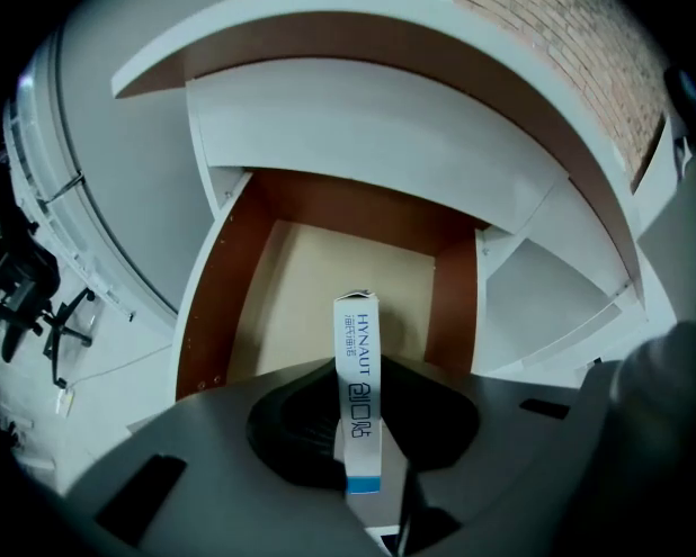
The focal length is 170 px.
So how far away from us is point (242,330) in this picture (inches)? Format: JSON Answer: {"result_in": 8.8}
Give the pixel coordinates of the open drawer. Format: JSON Answer: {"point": [312, 268]}
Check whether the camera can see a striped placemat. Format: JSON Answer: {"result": false}
Estimate depth: point (212,207). Measure in inches. Format: JSON Answer: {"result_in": 5.9}
Compared with point (329,249), is the box at (355,334) closer to the camera? Format: JSON Answer: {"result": true}
